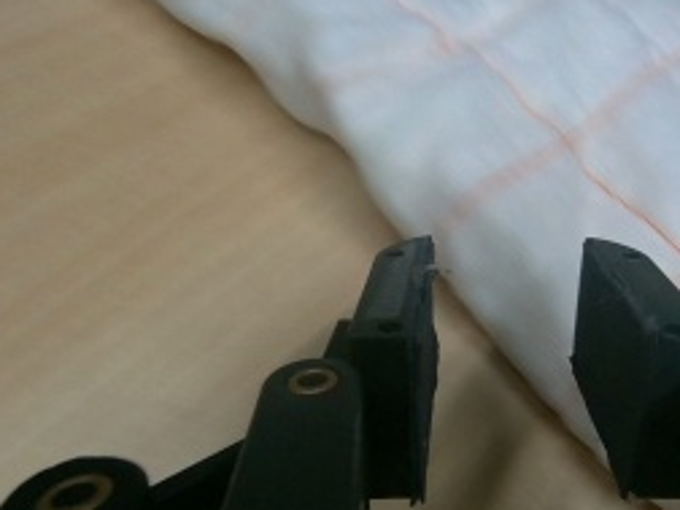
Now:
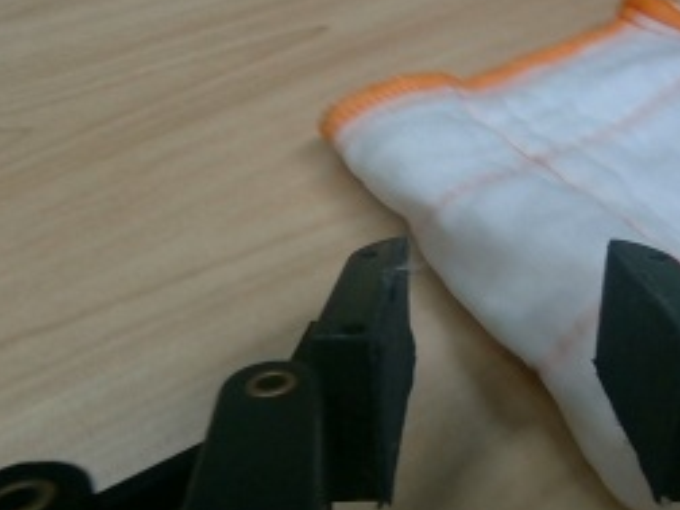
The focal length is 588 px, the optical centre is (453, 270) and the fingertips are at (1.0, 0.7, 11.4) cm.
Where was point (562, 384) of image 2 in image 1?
[252, 52]
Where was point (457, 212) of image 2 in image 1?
out of view
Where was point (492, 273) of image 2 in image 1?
out of view
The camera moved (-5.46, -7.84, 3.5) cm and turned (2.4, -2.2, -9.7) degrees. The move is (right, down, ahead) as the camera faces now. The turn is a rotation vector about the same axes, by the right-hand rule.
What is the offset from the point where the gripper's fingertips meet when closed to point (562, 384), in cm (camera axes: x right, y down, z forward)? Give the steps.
Match in image 1: (252, 52)
Lens distortion: small
Without the rotation = (252, 52) rotated by (-2.4, 2.2, 9.7) degrees = (316, 54)
Parallax in y = 54 − 384 = -330 px
Pixels from centre = 54 − 270 = -216 px
Depth = (focal length × move down − pixels from centre × move ahead) / parallax = (588 × (-7.84) − (-216) × 3.5) / (-330) = (-4609.92 − (-756)) / (-330) = -3853.92 / (-330) = 11.7 cm
Right of the camera = (x − centre x) × depth / focal length = (562 − 453) × 11.7 / 588 = 2.2 cm
Down from the camera = (y − centre y) × depth / focal length = (384 − 270) × 11.7 / 588 = 2.3 cm
Offset = (right, down, depth) − fingertips = (2.2, 2.3, 11.7) − (1.0, 0.7, 11.4) = (1.2, 1.6, 0.3) cm
Is that point where the fingertips would close? maybe
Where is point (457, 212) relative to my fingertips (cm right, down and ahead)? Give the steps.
Match in image 1: out of view, so can't triangulate
Depth by eye ≈ 13.8 cm
Right of the camera = (x − centre x) × depth / focal length = (457 − 453) × 13.8 / 588 = 0.1 cm
Down from the camera = (y − centre y) × depth / focal length = (212 − 270) × 13.8 / 588 = -1.4 cm
Offset = (right, down, depth) − fingertips = (0.1, -1.4, 13.8) − (1.0, 0.7, 11.4) = (-0.9, -2.1, 2.4) cm
Is that point where the fingertips would close? no
